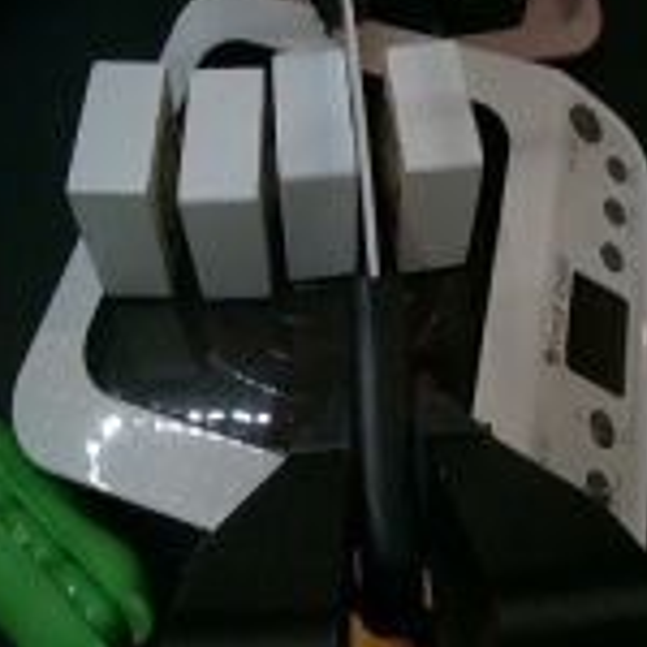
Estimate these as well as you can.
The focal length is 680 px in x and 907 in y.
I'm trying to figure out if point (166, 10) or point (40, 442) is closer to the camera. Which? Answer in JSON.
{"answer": "point (40, 442)"}
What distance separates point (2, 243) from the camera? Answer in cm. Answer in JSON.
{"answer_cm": 23.3}
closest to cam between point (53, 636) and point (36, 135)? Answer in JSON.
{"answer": "point (53, 636)"}
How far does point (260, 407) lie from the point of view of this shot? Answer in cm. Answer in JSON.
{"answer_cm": 17.7}
